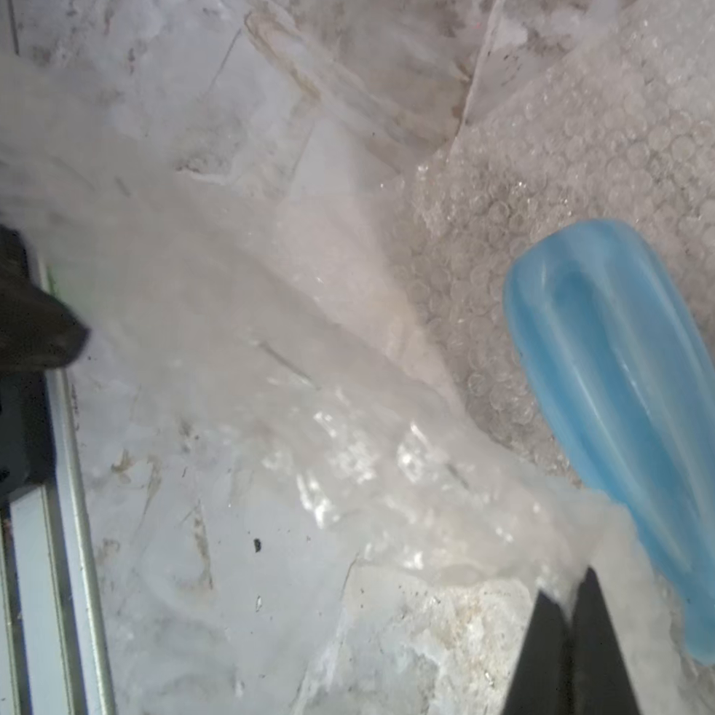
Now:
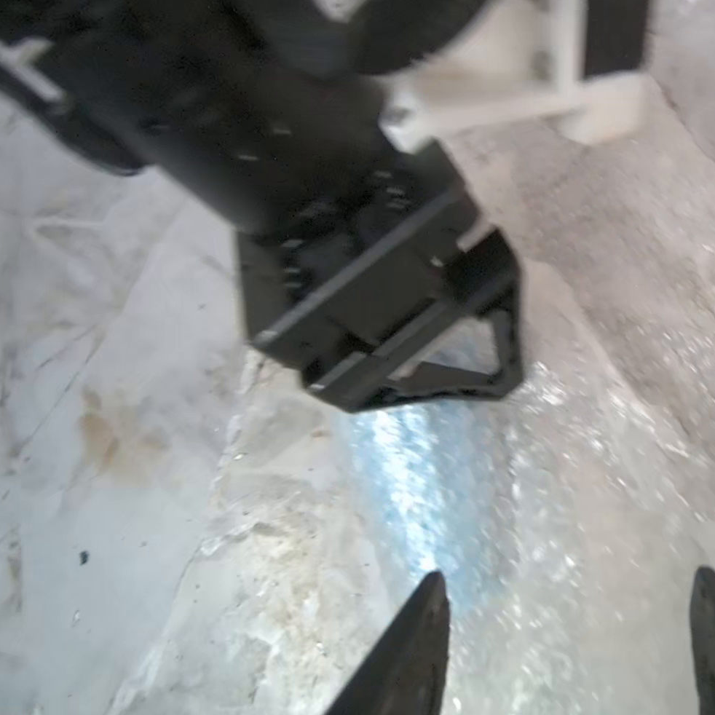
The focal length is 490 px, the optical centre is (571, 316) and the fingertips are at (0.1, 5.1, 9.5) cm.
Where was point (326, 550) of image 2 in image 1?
[487, 572]
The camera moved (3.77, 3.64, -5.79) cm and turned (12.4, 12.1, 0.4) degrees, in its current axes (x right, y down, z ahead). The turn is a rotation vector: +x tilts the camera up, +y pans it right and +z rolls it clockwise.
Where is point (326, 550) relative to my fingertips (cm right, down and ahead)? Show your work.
In image 1: (487, 572)
Lens distortion: small
Without the rotation = (487, 572) rotated by (-12.4, -12.1, -0.4) degrees = (353, 754)
Shift in y = 754 − 550 = 204 px
Pixels from centre = 754 − 316 = 438 px
Depth = (focal length × move down − pixels from centre × move ahead) / shift = (490 × 3.64 − 438 × (-5.79)) / 204 = (1783.6 − (-2536.02)) / 204 = 4319.62 / 204 = 21.2 cm
Right of the camera ≈ -10.6 cm
Down from the camera ≈ 9.4 cm
Offset = (right, down, depth) − fingertips = (-10.6, 9.4, 21.2) − (0.1, 5.1, 9.5) = (-10.7, 4.3, 11.7) cm
Between the fingers? no
